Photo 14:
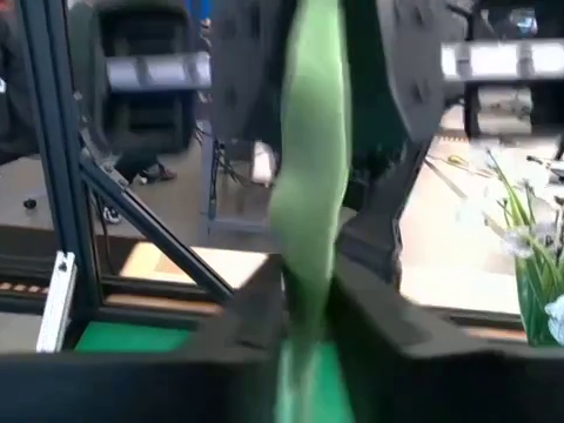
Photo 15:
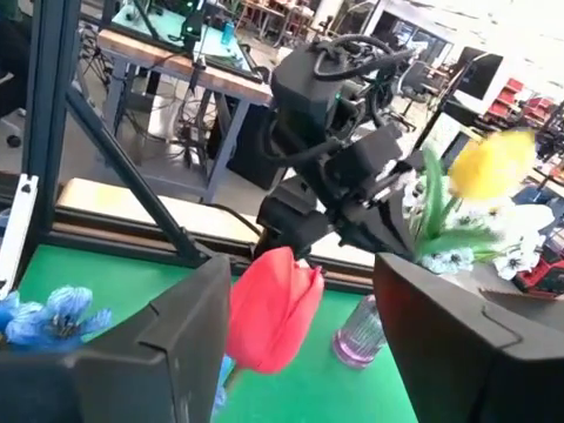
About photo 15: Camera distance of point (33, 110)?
About 43.1 centimeters from the camera.
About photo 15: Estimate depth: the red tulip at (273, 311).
Close to 14.7 centimeters.
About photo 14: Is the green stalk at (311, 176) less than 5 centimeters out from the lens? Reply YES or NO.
NO
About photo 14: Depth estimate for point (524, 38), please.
Its depth is about 13.9 centimeters.
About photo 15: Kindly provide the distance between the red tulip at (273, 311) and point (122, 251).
About 49.8 centimeters.
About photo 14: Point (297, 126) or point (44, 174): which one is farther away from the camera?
That would be point (44, 174).
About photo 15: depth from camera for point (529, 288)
Somewhere near 325.9 centimeters.
